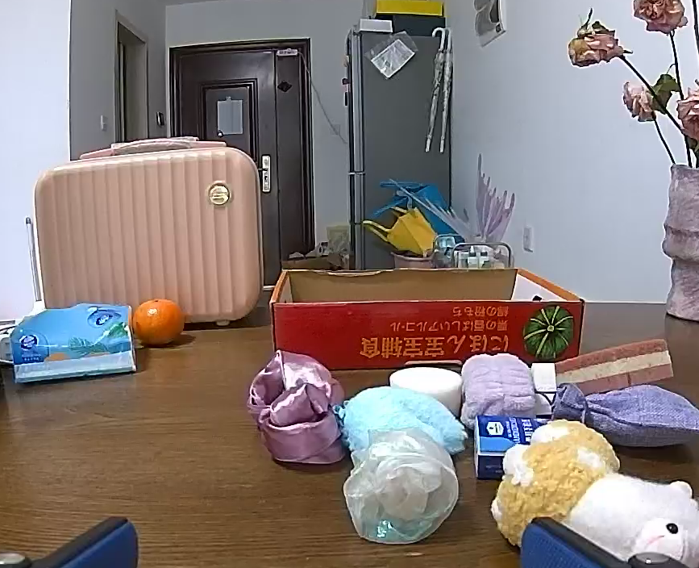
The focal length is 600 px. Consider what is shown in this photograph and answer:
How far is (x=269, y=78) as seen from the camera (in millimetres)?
4864

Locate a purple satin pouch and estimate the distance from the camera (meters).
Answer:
(295, 412), 0.387 meters

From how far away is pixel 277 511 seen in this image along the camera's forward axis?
1.119 feet

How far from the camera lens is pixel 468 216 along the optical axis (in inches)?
119.34

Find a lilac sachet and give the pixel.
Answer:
(642, 416)

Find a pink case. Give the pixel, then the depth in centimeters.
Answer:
(150, 255), 75.6 centimeters

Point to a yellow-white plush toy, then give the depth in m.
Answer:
(601, 493), 0.263 m

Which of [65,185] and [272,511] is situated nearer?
[272,511]

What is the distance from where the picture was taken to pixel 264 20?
4.710 metres

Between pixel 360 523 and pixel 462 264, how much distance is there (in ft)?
6.808

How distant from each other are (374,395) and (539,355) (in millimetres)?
264

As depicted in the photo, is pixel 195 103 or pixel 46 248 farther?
pixel 195 103

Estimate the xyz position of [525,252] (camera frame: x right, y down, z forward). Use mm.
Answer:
(667, -133, 2238)

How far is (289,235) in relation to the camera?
16.822ft

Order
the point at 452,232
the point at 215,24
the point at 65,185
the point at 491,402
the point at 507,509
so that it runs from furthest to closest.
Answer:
the point at 215,24, the point at 452,232, the point at 65,185, the point at 491,402, the point at 507,509

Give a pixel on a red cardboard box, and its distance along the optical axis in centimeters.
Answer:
(428, 319), 59.9 centimeters

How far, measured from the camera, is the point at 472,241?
268.4 cm

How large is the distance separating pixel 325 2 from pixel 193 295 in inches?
181.37

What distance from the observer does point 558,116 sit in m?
1.880

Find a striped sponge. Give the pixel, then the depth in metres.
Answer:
(617,360), 0.430 metres

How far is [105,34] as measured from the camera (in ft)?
10.451

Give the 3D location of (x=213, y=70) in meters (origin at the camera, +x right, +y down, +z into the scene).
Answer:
(-1.122, -1.829, 4.801)

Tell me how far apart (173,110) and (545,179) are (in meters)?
3.706
